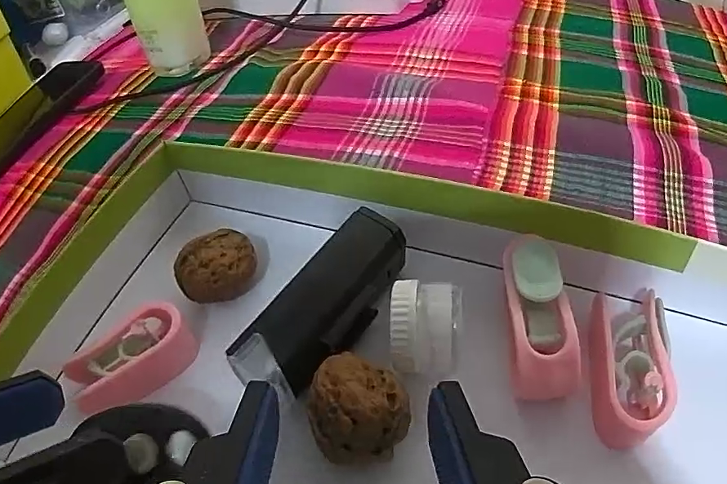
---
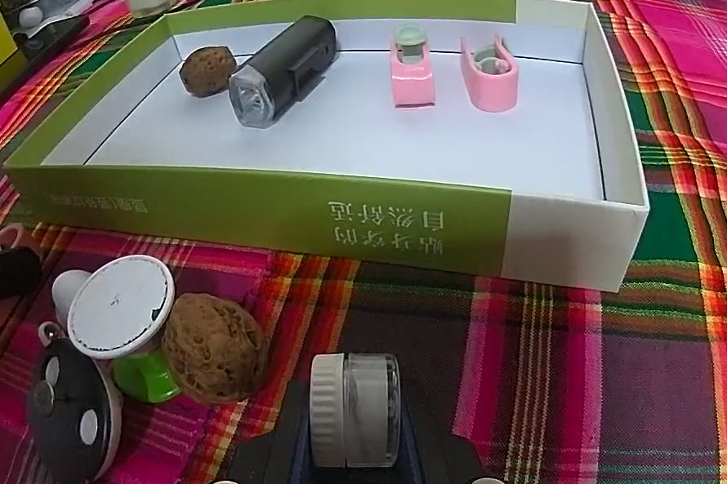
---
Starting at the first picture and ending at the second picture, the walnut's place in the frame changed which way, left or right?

left

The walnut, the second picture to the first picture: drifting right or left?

right

